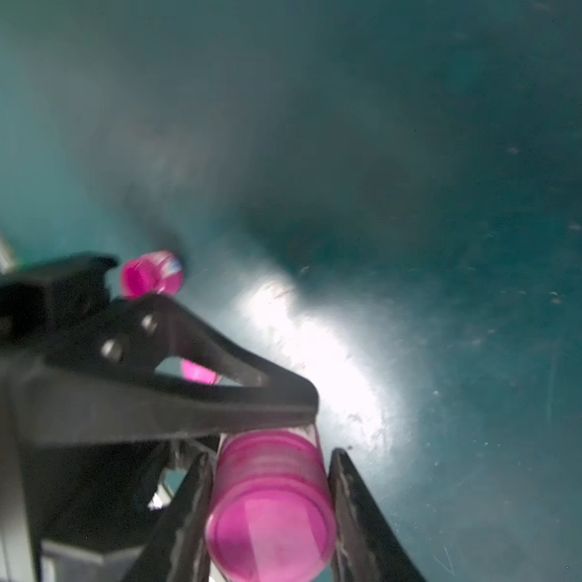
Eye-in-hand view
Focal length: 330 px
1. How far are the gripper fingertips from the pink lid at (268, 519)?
0.02 metres
